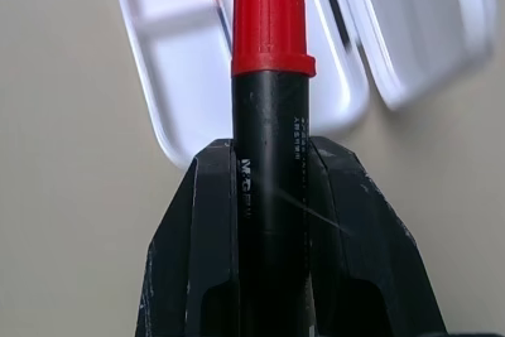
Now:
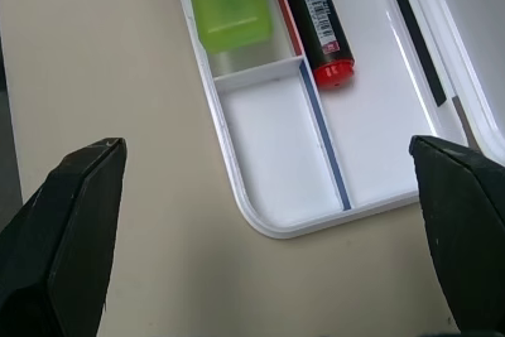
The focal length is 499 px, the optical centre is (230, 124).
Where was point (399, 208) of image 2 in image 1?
hidden
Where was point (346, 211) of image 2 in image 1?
hidden
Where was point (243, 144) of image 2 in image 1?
[164, 85]
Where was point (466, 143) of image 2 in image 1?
[367, 83]
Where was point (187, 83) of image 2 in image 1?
[111, 27]
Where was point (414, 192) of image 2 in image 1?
[319, 128]
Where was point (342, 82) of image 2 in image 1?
hidden
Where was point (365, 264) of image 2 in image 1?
hidden
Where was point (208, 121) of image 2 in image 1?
[132, 64]
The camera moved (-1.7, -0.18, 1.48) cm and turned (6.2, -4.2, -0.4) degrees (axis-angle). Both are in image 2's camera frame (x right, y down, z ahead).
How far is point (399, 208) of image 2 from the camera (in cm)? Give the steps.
Match in image 1: hidden, so can't triangulate
Estimated depth ≈ 19.0 cm
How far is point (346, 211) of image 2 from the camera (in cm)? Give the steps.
Match in image 1: hidden, so can't triangulate
Estimated depth ≈ 17.8 cm
